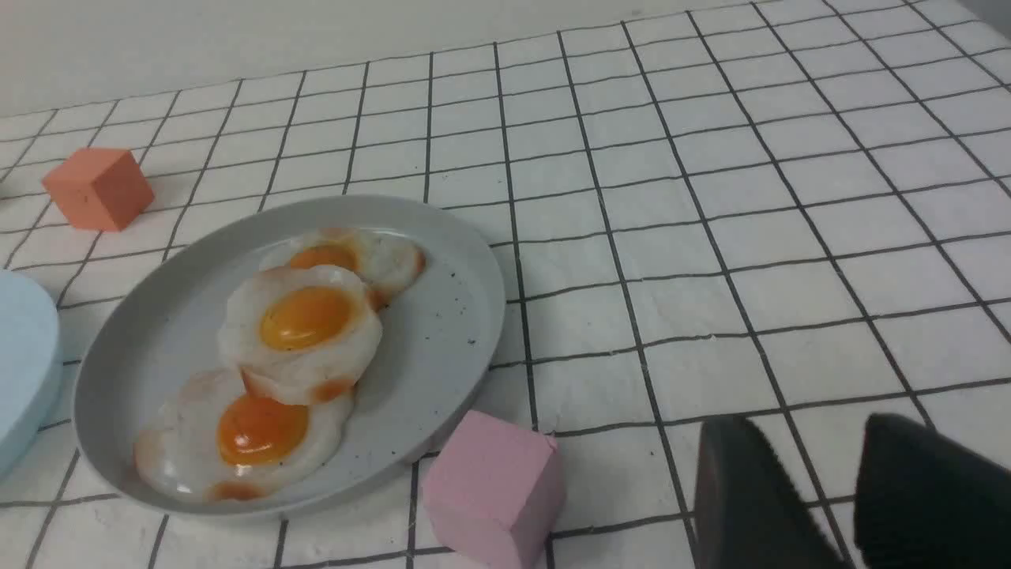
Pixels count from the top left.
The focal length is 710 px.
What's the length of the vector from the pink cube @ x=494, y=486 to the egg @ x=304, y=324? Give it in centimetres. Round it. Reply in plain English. distance from the pink cube @ x=494, y=486 to the egg @ x=304, y=324 is roughly 13cm
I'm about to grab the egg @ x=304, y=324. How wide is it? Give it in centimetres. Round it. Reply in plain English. Width-wise, the egg @ x=304, y=324 comes in at 7cm.
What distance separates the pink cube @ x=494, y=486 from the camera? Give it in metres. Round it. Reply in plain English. The pink cube @ x=494, y=486 is at a depth of 0.23m.
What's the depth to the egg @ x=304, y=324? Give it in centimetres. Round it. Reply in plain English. Looking through the camera, the egg @ x=304, y=324 is about 31cm away.
